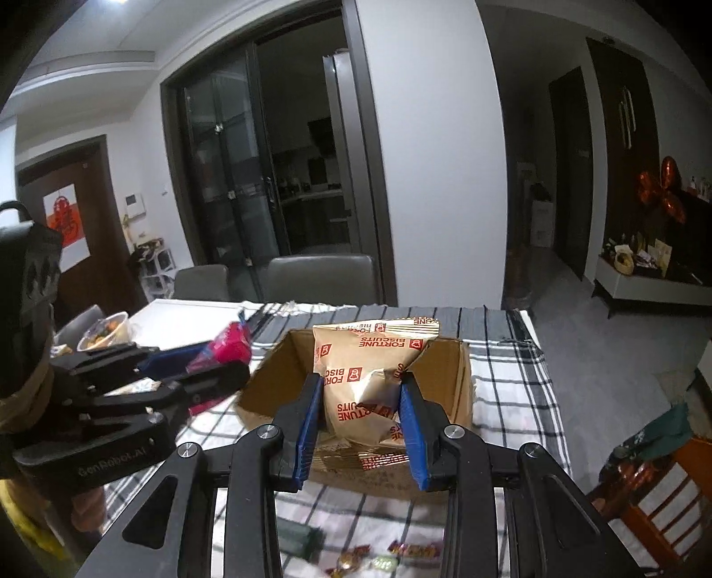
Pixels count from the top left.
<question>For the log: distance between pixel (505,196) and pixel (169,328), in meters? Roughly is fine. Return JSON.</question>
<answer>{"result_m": 1.50}</answer>
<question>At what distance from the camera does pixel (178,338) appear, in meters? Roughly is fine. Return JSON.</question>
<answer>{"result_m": 0.70}</answer>
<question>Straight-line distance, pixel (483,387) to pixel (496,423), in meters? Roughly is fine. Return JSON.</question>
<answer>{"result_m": 0.08}</answer>
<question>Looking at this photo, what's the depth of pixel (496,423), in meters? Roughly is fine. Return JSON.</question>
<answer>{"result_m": 0.34}</answer>
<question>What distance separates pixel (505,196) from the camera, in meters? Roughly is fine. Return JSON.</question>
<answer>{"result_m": 1.10}</answer>
